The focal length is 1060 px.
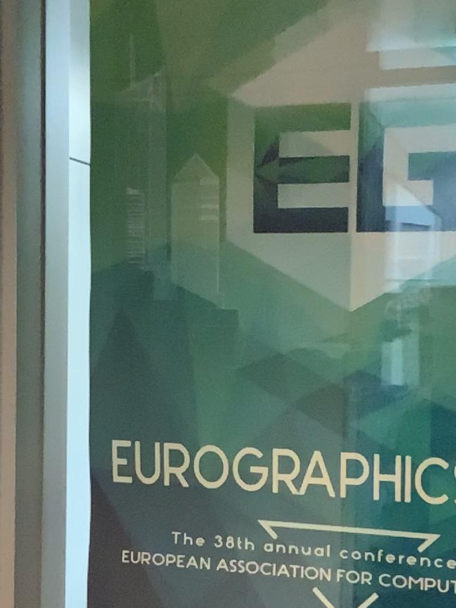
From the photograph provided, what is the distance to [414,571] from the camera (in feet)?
2.47

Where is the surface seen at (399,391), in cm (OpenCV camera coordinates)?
(12, 6, 76)

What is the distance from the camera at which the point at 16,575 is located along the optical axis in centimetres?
74

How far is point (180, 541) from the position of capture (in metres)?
0.80

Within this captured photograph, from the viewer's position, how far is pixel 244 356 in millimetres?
793

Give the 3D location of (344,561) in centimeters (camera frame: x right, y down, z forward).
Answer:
(8, 19, 77)

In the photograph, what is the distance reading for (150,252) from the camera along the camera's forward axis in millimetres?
814

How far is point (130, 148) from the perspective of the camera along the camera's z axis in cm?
82

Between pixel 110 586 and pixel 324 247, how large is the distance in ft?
1.04

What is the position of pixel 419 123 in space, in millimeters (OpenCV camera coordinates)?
(134, -127, 753)

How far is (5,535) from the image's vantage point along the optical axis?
28.8 inches

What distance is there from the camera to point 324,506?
0.77 metres

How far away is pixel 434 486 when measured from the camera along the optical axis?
2.45 feet
